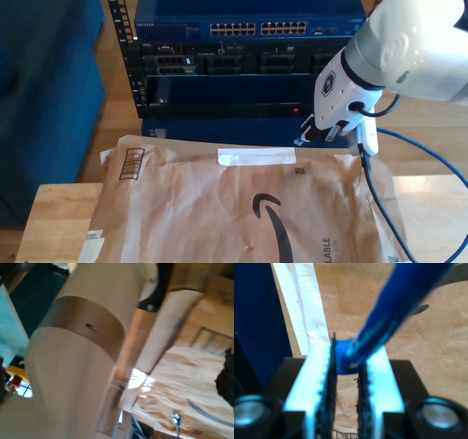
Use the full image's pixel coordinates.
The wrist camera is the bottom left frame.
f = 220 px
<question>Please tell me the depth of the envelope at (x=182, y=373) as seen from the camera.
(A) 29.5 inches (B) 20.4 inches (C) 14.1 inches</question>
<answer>(C)</answer>
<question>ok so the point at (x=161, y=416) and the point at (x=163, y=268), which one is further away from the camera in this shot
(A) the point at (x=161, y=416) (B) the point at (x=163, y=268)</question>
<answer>(A)</answer>
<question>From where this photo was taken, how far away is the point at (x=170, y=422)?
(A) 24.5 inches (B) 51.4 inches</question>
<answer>(A)</answer>
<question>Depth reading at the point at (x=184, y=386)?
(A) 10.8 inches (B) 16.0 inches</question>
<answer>(B)</answer>
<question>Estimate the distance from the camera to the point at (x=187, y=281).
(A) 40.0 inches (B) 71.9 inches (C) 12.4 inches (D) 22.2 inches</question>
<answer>(C)</answer>
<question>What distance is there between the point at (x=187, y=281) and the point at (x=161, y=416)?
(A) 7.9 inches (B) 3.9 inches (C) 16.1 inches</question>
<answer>(C)</answer>
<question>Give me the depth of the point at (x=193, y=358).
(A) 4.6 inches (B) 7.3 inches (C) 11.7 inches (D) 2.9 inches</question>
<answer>(C)</answer>
